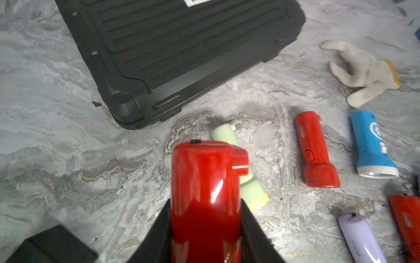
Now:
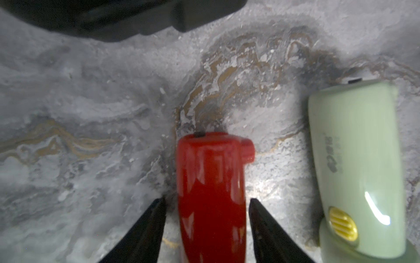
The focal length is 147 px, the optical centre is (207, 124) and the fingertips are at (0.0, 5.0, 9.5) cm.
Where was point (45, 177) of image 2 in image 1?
[112, 184]
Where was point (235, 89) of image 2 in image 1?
[185, 136]
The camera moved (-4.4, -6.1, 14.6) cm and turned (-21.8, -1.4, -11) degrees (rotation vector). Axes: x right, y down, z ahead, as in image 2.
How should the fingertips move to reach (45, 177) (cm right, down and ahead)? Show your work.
In image 1: (112, 184)
Lens distortion: small
Without the rotation = (112, 184) rotated by (21.8, 1.4, 11) degrees = (118, 108)
Disparity in x = 118 − 45 = 73 px
Pixels from centre = 118 − 207 = -89 px
Depth = (focal length × move right − pixels from centre × move ahead) ÷ disparity = (147 × (-4.4) − (-89) × 14.6) ÷ 73 = (-646.8 − (-1299.4)) ÷ 73 = 652.6 ÷ 73 = 8.9 cm
Right of the camera ≈ -9.8 cm
Down from the camera ≈ 3.0 cm
From the fingertips = (right, down, depth) − fingertips = (-9.8, 3.0, 8.9) − (0.0, 5.0, 9.5) = (-9.8, -2.0, -0.6) cm
Between the fingers? no
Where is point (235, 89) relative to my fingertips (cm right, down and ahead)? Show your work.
In image 1: (185, 136)
Lens distortion: small
Without the rotation = (185, 136) rotated by (21.8, 1.4, 11) degrees = (191, 75)
Disparity in x = 191 − 235 = -44 px
Pixels from centre = 191 − 207 = -16 px
Depth = (focal length × move right − pixels from centre × move ahead) ÷ disparity = (147 × (-4.4) − (-16) × 14.6) ÷ (-44) = (-646.8 − (-233.6)) ÷ (-44) = -413.2 ÷ (-44) = 9.4 cm
Right of the camera = (x − centre x) × depth ÷ focal length = (235 − 207) × 9.4 ÷ 147 = 1.8 cm
Down from the camera = (y − centre y) × depth ÷ focal length = (89 − 124) × 9.4 ÷ 147 = -2.2 cm
From the fingertips = (right, down, depth) − fingertips = (1.8, -2.2, 9.4) − (0.0, 5.0, 9.5) = (1.8, -7.2, -0.1) cm
Between the fingers? no
